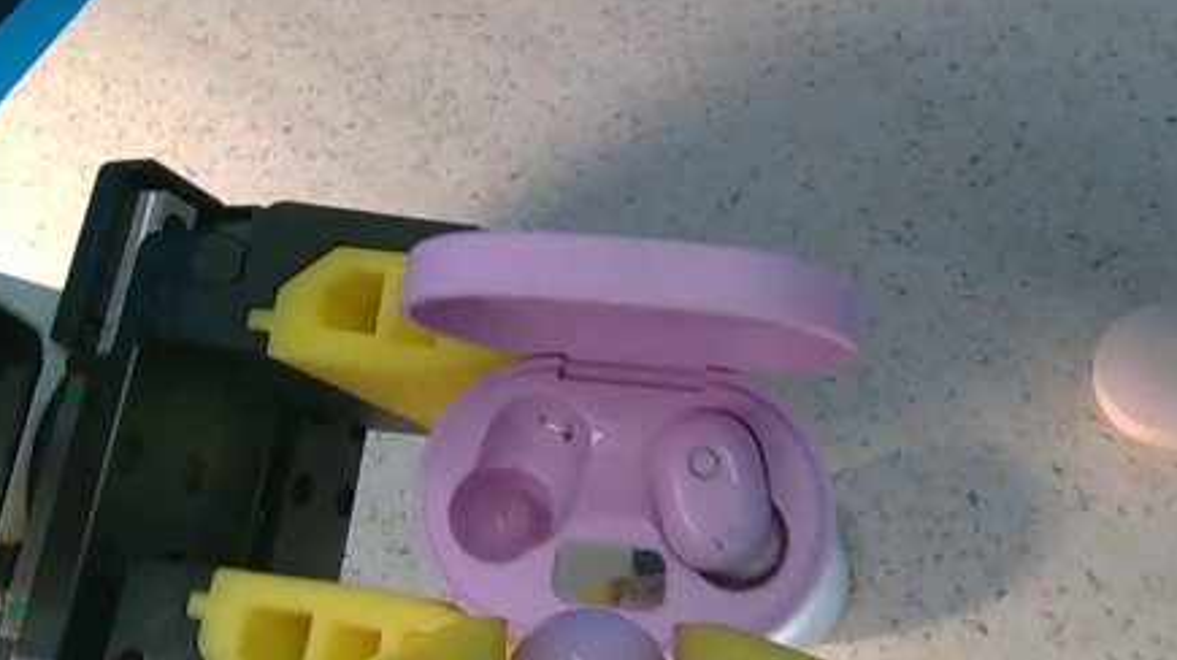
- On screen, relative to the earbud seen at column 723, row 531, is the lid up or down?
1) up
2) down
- 1) up
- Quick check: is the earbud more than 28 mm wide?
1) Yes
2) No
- 2) No
